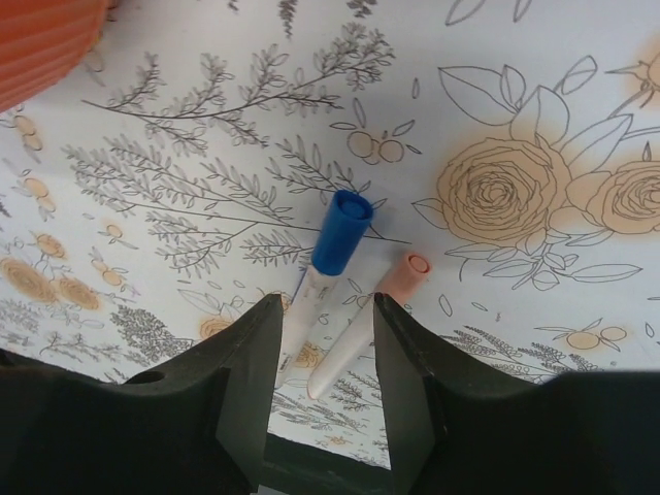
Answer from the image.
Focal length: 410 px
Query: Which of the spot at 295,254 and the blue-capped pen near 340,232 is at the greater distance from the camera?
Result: the spot at 295,254
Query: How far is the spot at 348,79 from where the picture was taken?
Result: about 12.4 centimeters
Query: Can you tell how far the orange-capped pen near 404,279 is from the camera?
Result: about 16.4 centimeters
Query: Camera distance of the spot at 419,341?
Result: about 9.7 centimeters
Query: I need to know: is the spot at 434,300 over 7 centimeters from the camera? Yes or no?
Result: yes
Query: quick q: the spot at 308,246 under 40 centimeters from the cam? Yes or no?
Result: yes
